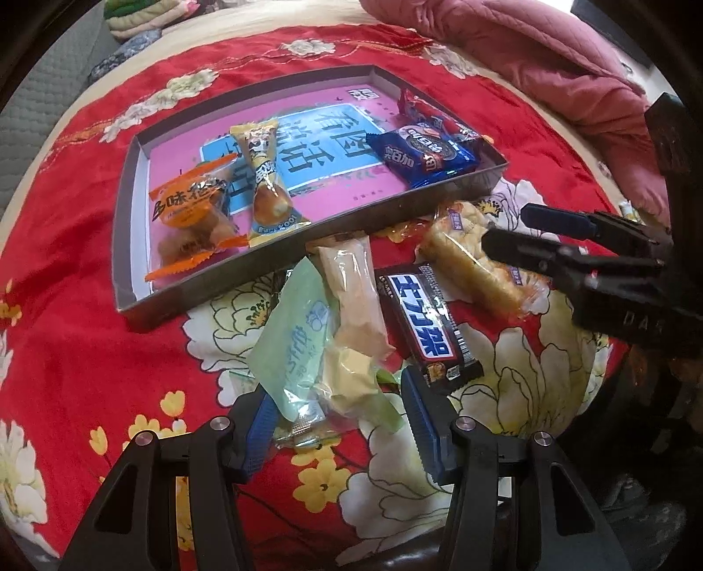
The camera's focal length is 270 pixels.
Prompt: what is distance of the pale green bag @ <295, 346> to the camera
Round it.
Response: 12 cm

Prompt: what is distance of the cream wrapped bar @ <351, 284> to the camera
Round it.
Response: 14 cm

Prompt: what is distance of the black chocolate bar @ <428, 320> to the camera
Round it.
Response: 14 cm

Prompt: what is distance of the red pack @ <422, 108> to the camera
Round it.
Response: 20 cm

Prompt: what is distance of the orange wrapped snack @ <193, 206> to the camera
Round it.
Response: 13 cm

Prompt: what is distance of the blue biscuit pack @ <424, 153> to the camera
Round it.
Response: 17 cm

